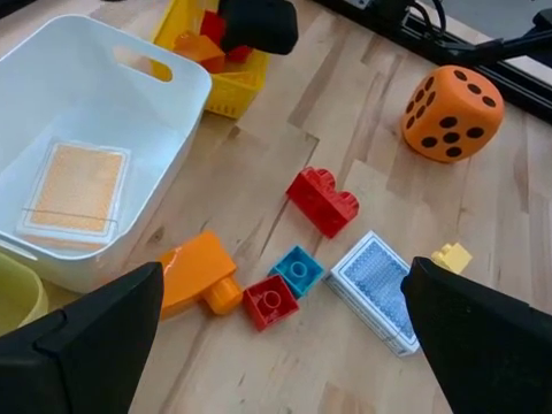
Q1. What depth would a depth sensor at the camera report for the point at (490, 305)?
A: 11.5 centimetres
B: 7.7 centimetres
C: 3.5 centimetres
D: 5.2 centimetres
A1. B

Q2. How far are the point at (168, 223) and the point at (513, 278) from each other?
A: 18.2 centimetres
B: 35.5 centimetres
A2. B

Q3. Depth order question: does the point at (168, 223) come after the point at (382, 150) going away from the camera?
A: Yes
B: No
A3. B

